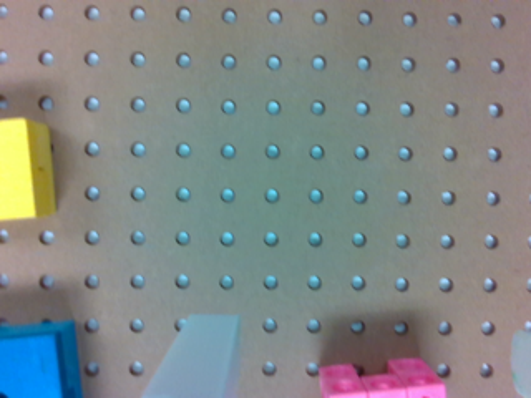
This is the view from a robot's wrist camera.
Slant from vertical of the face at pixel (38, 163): 2°
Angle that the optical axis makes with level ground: 87°
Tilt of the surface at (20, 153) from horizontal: 11°
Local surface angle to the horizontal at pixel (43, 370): 3°
